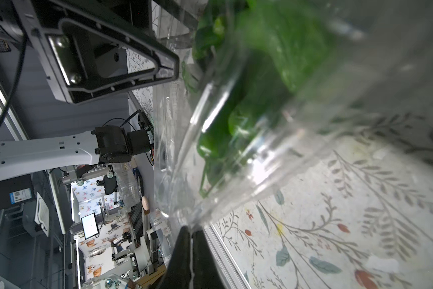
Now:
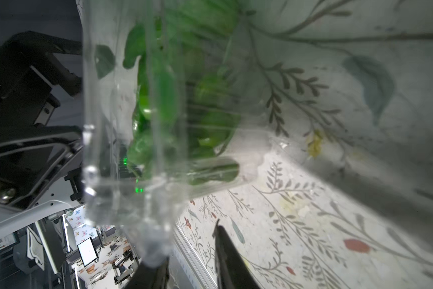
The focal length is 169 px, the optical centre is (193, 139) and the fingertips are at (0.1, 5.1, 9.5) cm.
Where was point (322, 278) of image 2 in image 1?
[389, 232]
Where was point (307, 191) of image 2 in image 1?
[394, 126]
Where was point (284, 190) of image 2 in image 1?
[359, 131]
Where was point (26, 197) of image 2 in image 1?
[85, 92]
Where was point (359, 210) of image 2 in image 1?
out of view
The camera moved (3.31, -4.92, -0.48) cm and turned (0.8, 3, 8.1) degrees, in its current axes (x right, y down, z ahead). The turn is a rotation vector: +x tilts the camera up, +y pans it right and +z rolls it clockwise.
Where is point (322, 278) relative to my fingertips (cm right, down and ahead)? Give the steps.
Match in image 1: (389, 232)
Lens distortion: small
With the camera's turn undone = (389, 232) rotated by (-0.8, -3, -8.1) degrees = (381, 203)
Parallax in y = 203 − 278 = -75 px
Pixels from centre = 203 − 139 = 64 px
Depth = (focal length × move down − pixels from centre × move ahead) ÷ parallax = (169 × (-4.92) − 64 × (-0.48)) ÷ (-75) = (-831.48 − (-30.72)) ÷ (-75) = -800.76 ÷ (-75) = 10.7 cm
Right of the camera ≈ 8.2 cm
Down from the camera ≈ 8.3 cm
From the fingertips = (right, down, depth) − fingertips = (8.2, 8.3, 10.7) − (0.1, 5.1, 9.5) = (8.1, 3.2, 1.2) cm
Would closing now pinch that exact spot? no
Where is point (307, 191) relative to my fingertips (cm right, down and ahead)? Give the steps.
Match in image 1: (394, 126)
Lens distortion: small
With the camera's turn undone = (394, 126) rotated by (-0.8, -3, -8.1) degrees = (370, 103)
Parallax in y = 103 − 191 = -88 px
Pixels from centre = 103 − 139 = -36 px
Depth = (focal length × move down − pixels from centre × move ahead) ÷ parallax = (169 × (-4.92) − (-36) × (-0.48)) ÷ (-88) = (-831.48 − 17.28) ÷ (-88) = -848.76 ÷ (-88) = 9.6 cm
Right of the camera ≈ 6.5 cm
Down from the camera ≈ 2.8 cm
From the fingertips = (right, down, depth) − fingertips = (6.5, 2.8, 9.6) − (0.1, 5.1, 9.5) = (6.4, -2.3, 0.1) cm
Would closing now pinch that exact spot? no
